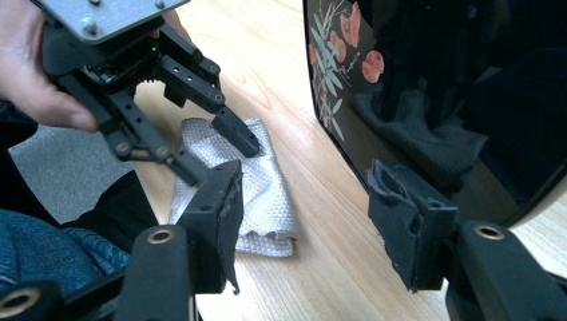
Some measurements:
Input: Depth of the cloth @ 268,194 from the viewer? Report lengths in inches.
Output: 7.6 inches
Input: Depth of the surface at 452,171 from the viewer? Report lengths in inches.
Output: 4.8 inches
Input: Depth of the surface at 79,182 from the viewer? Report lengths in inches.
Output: 43.6 inches
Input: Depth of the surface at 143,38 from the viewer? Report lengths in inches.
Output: 7.0 inches
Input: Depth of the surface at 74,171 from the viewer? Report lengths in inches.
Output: 45.1 inches
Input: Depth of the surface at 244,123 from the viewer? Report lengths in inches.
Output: 8.5 inches
